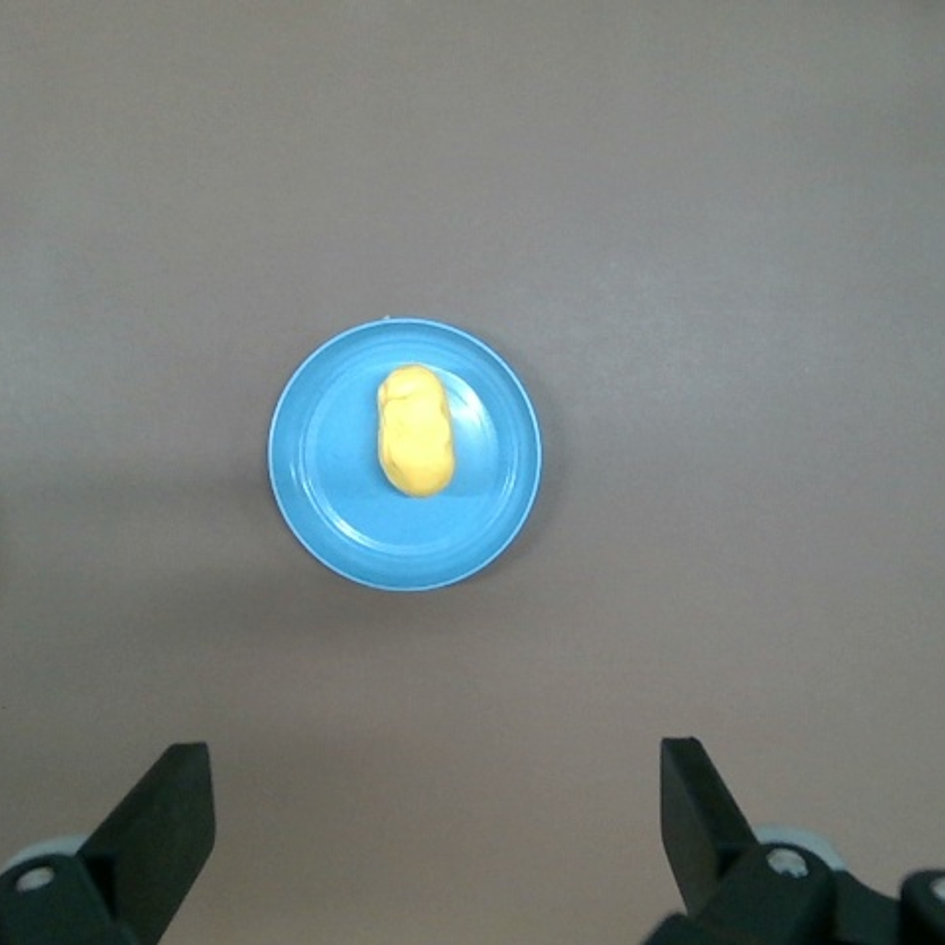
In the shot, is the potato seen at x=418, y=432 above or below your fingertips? Above.
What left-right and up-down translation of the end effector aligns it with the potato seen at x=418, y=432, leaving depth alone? 1.3 inches left / 1.9 inches up.
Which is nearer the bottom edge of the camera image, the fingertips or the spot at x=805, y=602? The fingertips.
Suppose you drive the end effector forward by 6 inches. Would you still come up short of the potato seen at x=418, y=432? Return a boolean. True
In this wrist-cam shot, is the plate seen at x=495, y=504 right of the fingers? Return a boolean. True
